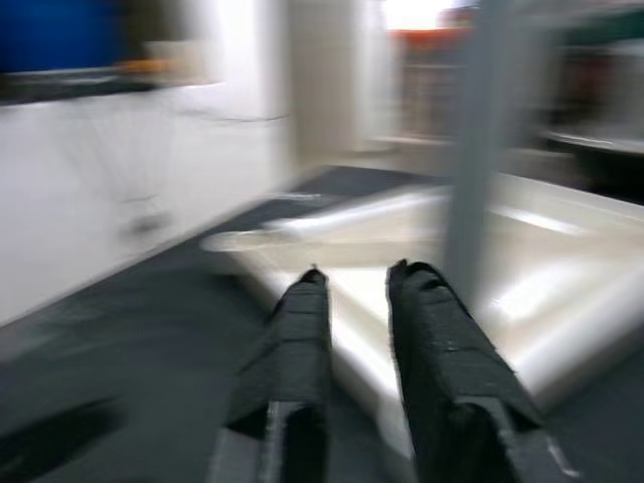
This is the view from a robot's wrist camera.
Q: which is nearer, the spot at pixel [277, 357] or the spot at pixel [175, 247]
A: the spot at pixel [277, 357]
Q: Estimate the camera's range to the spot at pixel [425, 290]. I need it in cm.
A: 8.0 centimeters
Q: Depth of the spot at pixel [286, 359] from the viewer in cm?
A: 6.5 centimeters
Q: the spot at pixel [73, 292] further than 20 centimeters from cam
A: yep
